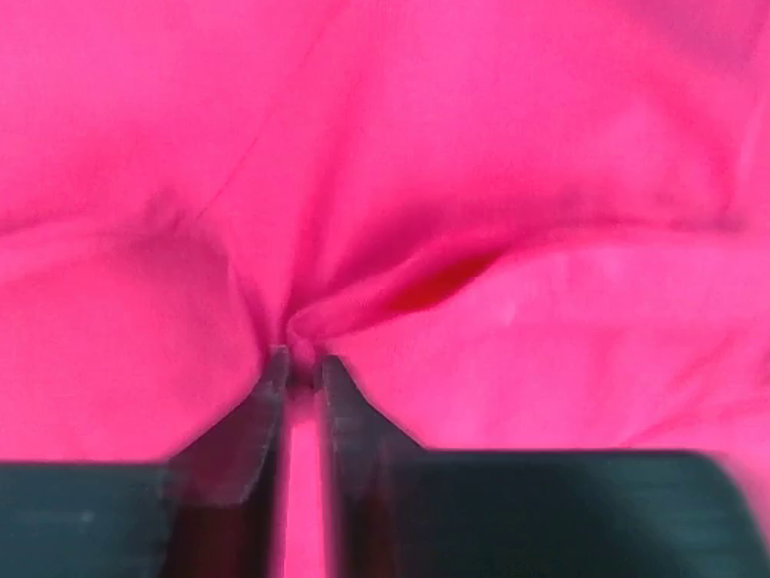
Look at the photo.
> Find: distance between gripper tips and the pink cloth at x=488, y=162. Report lengths in inches.
Approx. 3.1 inches.
